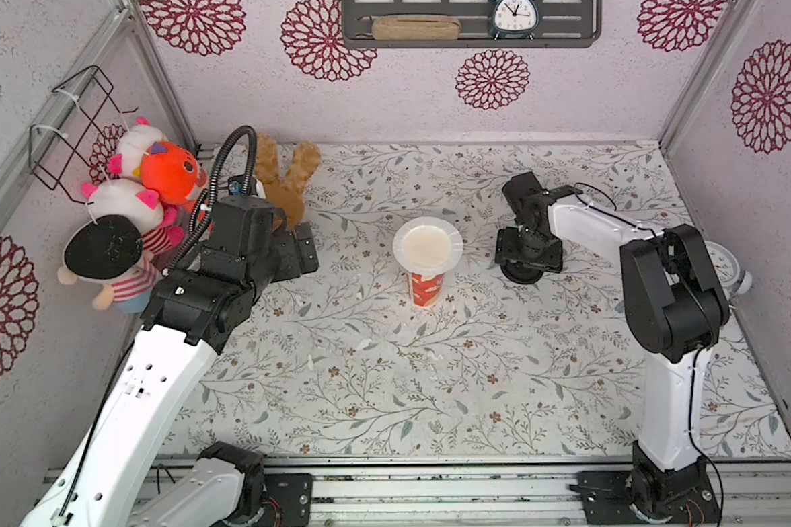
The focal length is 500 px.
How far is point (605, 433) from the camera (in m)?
0.821
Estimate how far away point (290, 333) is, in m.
0.932
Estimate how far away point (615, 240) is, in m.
0.613
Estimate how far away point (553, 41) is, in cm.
94.9
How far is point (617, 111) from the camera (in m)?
1.227
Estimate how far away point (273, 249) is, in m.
0.653
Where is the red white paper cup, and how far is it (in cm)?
(426, 291), 89.9 cm
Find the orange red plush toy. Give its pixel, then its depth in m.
(177, 176), 0.947 m
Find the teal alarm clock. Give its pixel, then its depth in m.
(514, 11), 0.914 m
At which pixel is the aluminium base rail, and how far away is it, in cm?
(752, 496), 77.2 cm
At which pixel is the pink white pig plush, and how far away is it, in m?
(155, 221), 0.889 m
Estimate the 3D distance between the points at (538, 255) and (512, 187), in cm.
13.0
